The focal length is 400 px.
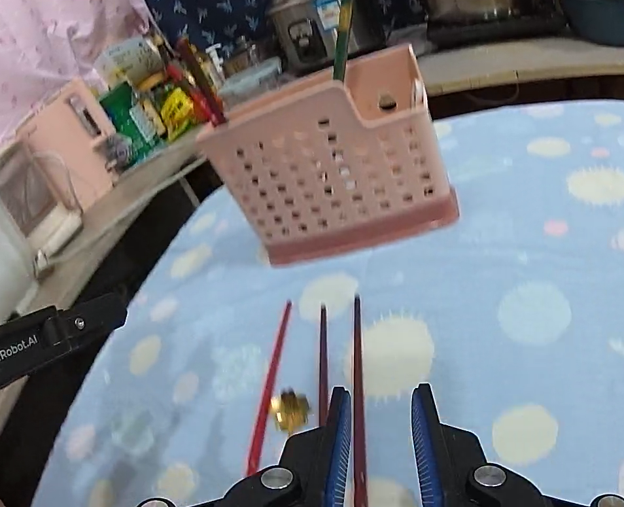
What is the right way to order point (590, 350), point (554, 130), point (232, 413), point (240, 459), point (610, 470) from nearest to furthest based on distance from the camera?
point (610, 470), point (590, 350), point (240, 459), point (232, 413), point (554, 130)

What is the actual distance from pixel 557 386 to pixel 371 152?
208 millimetres

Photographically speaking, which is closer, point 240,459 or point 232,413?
point 240,459

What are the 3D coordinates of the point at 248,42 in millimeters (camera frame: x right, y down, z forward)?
(-203, -609, 1051)

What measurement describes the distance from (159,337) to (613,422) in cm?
39.0

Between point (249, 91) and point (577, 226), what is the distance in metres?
0.748

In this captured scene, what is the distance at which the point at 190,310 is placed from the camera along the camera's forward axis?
1.310 feet

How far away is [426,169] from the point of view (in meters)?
0.304

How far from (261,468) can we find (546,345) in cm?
18.9

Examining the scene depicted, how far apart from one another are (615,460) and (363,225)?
0.260 metres

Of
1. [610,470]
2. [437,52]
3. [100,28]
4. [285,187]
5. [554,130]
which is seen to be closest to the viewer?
[610,470]

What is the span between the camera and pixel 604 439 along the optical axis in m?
0.143

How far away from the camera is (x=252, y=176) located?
1.095ft

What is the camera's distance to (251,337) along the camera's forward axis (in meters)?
0.324

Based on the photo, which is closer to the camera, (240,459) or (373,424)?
(373,424)

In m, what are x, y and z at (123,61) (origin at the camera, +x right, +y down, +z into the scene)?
(-0.587, -0.584, 1.034)

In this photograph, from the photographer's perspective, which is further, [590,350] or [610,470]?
[590,350]

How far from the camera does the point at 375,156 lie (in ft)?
0.982

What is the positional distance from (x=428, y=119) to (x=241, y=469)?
0.907 ft

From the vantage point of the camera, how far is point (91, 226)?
611 mm

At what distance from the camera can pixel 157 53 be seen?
115.3 centimetres

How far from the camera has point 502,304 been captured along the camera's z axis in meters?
0.237

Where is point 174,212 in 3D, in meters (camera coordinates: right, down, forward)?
(-0.267, -0.082, 0.754)
